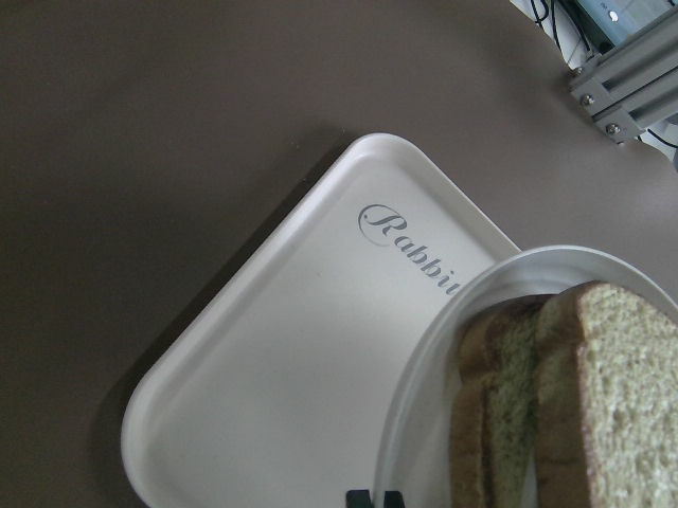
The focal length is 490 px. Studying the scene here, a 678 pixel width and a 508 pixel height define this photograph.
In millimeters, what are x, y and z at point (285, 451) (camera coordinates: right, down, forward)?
(-24, 87, 221)

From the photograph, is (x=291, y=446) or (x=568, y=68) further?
(x=568, y=68)

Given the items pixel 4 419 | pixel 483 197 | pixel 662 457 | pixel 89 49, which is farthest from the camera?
pixel 483 197

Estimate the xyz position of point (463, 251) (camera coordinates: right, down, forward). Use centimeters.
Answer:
(7.6, -0.3, 30.0)

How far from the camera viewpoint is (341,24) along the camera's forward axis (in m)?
0.312

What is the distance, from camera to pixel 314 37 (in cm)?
30.0

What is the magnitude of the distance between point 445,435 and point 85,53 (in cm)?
23.4

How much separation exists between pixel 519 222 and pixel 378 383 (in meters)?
0.157

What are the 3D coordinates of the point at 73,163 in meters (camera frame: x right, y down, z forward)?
(-0.118, -0.041, 0.218)

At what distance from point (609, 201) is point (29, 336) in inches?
15.35

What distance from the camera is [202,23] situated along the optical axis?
268 mm

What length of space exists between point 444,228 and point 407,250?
3.3 centimetres

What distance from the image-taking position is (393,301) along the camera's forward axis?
26.8 centimetres

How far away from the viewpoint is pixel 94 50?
0.777 ft

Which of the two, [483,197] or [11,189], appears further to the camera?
[483,197]

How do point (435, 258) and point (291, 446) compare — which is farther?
point (435, 258)

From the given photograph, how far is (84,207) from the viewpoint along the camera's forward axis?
21.4 cm

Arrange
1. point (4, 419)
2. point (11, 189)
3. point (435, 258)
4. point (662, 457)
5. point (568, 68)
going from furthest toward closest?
point (568, 68) > point (435, 258) > point (11, 189) > point (4, 419) > point (662, 457)

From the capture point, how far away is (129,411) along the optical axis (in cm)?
18.9

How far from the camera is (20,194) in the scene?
20.5cm

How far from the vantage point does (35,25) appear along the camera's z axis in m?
0.228

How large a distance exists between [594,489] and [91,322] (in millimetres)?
187

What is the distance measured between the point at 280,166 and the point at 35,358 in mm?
143
